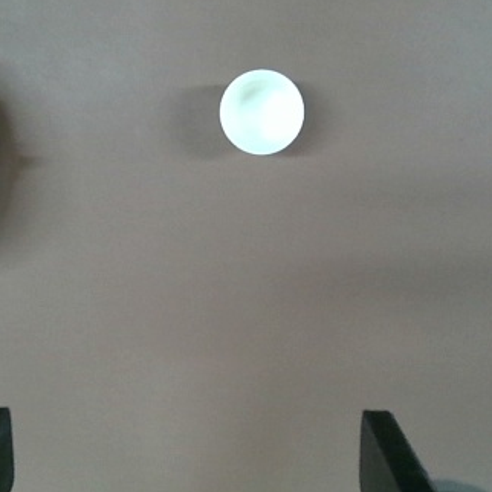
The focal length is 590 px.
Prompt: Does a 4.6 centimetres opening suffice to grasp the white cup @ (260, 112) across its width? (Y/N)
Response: N

